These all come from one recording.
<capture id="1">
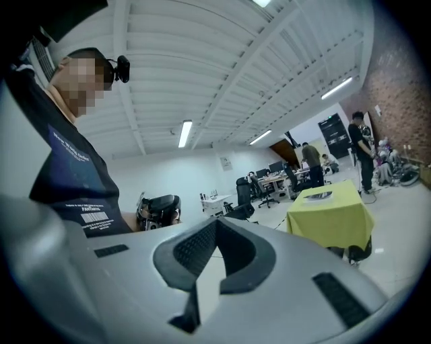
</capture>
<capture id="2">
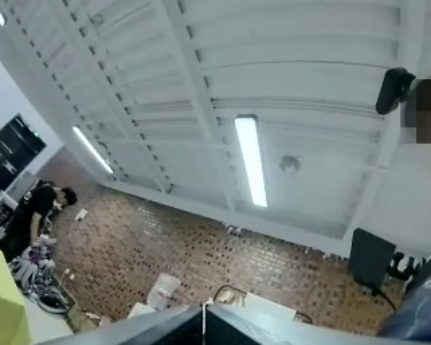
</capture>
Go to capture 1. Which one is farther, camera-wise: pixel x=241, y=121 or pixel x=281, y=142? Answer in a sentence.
Of pixel x=241, y=121 and pixel x=281, y=142, the one farther from the camera is pixel x=281, y=142.

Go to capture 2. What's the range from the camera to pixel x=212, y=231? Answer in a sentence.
Pixel x=212, y=231 has a depth from the camera of 3.05 metres.

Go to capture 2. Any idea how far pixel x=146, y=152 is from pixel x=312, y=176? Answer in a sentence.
The vector from pixel x=146, y=152 to pixel x=312, y=176 has a length of 2.64 metres.

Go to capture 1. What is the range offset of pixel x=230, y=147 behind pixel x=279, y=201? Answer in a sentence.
How much farther pixel x=230, y=147 is than pixel x=279, y=201 from the camera: 1.64 metres.

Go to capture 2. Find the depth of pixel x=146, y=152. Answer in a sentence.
The range from the camera to pixel x=146, y=152 is 3.46 metres.

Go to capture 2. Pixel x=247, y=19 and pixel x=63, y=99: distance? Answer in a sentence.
Pixel x=63, y=99 lies at a distance from pixel x=247, y=19 of about 3.67 metres.

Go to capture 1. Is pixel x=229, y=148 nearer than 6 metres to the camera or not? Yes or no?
yes

